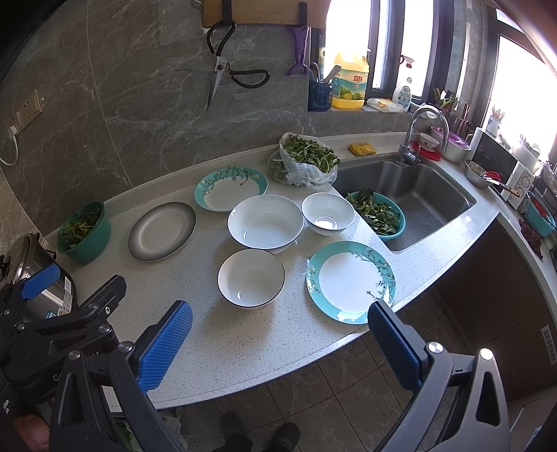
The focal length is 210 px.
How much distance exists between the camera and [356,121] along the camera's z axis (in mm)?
687

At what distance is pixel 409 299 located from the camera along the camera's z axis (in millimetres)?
372

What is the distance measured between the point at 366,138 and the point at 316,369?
1.171 meters

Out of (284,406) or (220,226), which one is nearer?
(220,226)

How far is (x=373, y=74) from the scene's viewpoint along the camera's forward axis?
62.2cm

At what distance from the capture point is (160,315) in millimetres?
355

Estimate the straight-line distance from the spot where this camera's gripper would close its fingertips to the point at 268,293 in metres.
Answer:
0.261

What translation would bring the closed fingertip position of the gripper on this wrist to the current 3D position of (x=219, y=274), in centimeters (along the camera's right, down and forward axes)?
(-10.2, 2.0, 22.0)

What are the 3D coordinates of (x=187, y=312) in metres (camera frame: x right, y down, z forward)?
(-0.052, 0.041, 0.108)

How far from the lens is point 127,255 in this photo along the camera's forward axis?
0.444m

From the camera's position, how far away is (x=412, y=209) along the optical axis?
858 millimetres

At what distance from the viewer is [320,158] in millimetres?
570

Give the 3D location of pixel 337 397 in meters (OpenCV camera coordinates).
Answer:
(0.320, 0.851, 0.903)

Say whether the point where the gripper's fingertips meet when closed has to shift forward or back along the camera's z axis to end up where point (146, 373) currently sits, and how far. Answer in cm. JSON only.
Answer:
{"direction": "back", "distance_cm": 6.7}

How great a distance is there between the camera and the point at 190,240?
1.551 feet

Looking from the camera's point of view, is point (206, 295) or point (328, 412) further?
point (328, 412)

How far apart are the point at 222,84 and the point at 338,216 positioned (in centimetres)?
45.3

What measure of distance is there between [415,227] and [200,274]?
84.6 centimetres

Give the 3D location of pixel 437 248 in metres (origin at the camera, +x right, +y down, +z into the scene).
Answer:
(0.419, 0.020, 0.453)

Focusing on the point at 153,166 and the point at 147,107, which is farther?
the point at 153,166

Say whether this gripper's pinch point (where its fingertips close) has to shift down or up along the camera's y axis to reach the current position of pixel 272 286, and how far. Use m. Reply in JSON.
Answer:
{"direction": "down", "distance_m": 0.044}

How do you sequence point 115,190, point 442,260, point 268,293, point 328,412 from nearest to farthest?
1. point 268,293
2. point 442,260
3. point 115,190
4. point 328,412

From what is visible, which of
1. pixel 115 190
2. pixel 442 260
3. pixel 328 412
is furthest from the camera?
pixel 328 412

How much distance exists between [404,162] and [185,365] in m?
1.021

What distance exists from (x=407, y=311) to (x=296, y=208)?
1205 mm

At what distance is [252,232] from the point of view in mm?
485

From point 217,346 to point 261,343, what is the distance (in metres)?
0.079
